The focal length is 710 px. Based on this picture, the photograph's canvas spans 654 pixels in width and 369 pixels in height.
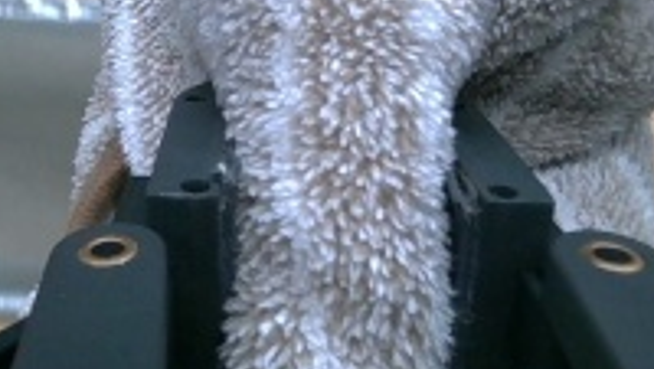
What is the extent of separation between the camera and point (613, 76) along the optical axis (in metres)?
0.098

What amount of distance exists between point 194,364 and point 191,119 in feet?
0.098

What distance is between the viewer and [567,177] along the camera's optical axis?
10.6cm

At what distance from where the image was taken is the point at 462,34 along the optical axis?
8.4 cm

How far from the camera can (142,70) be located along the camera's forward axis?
100 mm

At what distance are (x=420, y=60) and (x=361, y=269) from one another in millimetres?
24

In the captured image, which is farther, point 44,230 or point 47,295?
point 44,230

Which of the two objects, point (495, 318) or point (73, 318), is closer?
point (73, 318)

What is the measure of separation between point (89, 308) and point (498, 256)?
42mm

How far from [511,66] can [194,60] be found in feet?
0.142

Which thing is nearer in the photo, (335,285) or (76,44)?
(335,285)

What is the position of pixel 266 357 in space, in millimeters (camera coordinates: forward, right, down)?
(77, -7, 18)

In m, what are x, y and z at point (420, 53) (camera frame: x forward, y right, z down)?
(0.080, 0.010, -0.015)

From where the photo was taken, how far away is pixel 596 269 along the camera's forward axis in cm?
7.1

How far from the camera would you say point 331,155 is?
0.078 meters

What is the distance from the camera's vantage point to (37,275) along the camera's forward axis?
0.276 meters

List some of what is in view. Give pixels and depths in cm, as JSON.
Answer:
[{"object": "towel", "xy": [387, 53], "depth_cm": 8.0}]

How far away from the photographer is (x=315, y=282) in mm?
77
